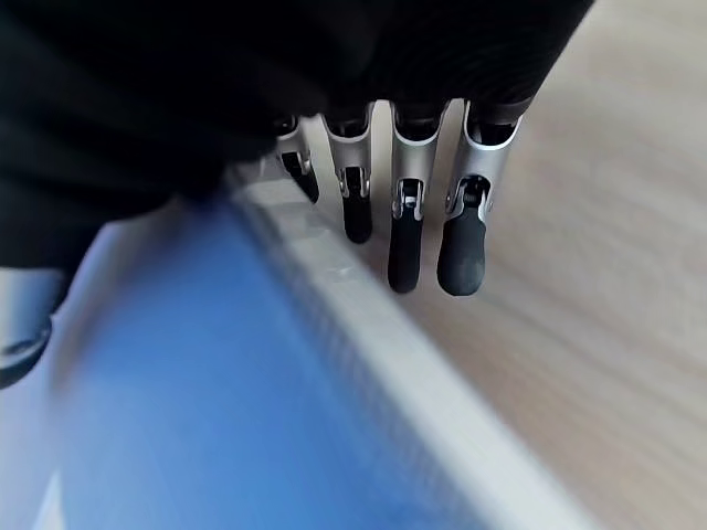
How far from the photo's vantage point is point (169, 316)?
15.3 centimetres

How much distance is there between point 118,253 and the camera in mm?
157

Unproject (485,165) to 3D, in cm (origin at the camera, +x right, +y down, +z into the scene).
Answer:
(4.7, -3.8, 11.1)

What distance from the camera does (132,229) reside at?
15.4 cm

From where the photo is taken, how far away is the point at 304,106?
0.07 meters

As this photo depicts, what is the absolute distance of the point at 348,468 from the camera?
130 millimetres

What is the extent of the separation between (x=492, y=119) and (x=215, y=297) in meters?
0.12

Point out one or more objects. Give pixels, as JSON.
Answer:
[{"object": "blue folder", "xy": [221, 387]}]

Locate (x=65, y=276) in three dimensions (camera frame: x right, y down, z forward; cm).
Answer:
(-8.6, -0.2, 10.9)

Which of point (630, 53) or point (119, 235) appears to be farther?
point (119, 235)

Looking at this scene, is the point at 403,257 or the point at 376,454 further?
the point at 403,257

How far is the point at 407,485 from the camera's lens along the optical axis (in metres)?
0.12

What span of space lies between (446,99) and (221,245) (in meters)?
0.09

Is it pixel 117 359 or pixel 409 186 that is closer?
pixel 409 186

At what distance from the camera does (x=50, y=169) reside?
0.221 feet

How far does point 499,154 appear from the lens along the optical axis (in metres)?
0.11

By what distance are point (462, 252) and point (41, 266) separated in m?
0.13

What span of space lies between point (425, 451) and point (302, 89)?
12.4 centimetres
